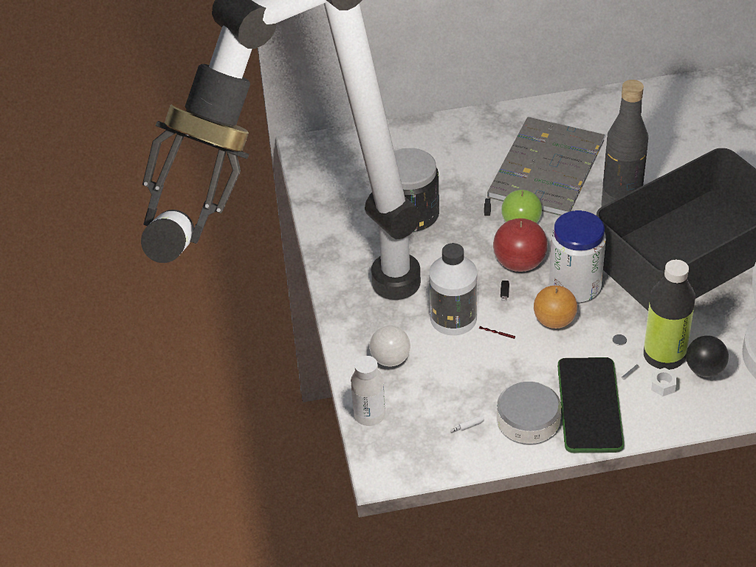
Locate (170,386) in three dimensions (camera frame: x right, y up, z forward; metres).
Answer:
(-0.413, -0.205, 2.952)

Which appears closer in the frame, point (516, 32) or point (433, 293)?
point (433, 293)

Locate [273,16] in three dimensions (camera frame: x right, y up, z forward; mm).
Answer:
(-123, 315, 1754)

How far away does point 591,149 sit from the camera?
2345 mm

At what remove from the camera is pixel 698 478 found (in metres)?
2.74

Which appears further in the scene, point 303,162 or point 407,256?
point 303,162

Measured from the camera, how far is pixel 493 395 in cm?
202.4

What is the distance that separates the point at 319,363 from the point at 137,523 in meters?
0.45

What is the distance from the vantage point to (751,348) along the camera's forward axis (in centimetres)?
201.6

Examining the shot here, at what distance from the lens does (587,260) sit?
206.9 cm

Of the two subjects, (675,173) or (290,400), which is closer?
(675,173)

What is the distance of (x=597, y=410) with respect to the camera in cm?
198.7

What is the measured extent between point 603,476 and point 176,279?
1007mm

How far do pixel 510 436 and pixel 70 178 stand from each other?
1741mm

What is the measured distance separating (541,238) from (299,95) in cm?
48.7

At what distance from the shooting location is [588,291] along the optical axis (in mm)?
2116

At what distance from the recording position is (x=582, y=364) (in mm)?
2044
